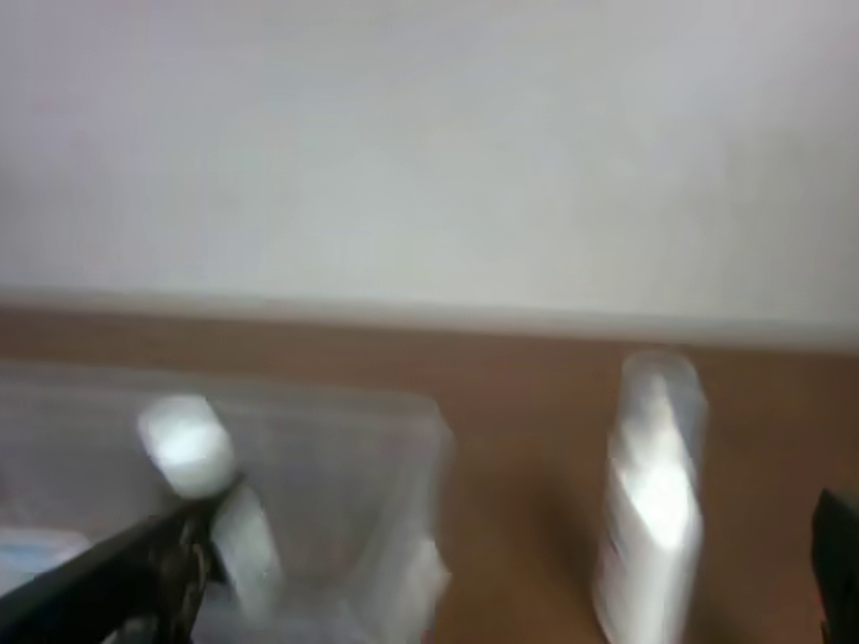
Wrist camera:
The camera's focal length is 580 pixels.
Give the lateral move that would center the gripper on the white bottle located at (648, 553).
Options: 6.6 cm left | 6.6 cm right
6.6 cm right
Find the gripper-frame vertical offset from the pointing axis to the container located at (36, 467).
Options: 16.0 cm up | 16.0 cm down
16.0 cm down
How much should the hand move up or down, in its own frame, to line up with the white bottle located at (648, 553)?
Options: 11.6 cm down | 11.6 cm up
11.6 cm down
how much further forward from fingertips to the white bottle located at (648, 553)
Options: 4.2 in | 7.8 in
4.2 in
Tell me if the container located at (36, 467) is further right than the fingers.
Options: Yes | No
No
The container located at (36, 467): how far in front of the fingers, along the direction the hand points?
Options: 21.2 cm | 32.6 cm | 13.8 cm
21.2 cm
